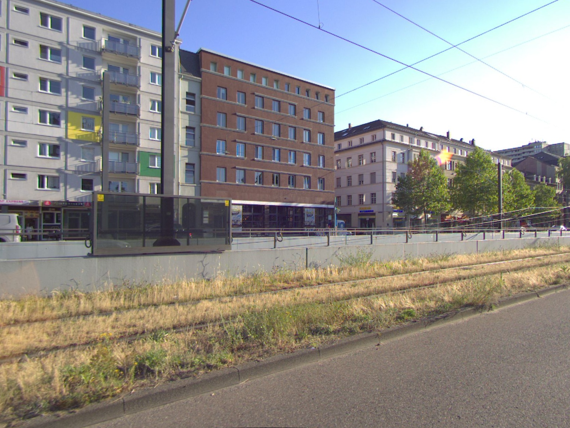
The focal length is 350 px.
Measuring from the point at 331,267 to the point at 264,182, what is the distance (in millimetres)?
35297

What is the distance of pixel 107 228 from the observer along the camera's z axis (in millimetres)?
6918

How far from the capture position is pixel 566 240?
68.6 ft

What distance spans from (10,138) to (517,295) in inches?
1444

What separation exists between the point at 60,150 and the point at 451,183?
59.8m

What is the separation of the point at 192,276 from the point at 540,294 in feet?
23.8

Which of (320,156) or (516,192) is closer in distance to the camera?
(320,156)

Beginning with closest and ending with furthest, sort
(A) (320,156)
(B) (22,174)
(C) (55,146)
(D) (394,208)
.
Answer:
(B) (22,174), (C) (55,146), (A) (320,156), (D) (394,208)

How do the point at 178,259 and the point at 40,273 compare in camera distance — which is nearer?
the point at 40,273

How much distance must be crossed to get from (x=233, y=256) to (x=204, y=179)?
32384 millimetres

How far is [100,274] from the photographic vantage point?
6.84 meters

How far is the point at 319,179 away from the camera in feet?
166

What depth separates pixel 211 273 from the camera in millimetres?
8201

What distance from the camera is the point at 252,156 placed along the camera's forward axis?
43.5 m

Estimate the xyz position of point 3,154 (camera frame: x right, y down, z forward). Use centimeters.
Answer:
(-2391, -480, 2886)

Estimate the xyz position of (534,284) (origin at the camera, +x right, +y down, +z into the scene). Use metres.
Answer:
(5.38, 1.45, 7.80)

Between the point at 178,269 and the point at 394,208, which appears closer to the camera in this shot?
the point at 178,269

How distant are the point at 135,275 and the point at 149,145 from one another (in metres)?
31.9

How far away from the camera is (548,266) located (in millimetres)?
10199

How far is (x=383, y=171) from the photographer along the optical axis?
5907cm

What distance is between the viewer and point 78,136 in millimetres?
32226

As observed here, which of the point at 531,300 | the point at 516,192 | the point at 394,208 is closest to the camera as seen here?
the point at 531,300

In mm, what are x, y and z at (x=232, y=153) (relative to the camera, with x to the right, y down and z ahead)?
(-6331, -6865, 41714)
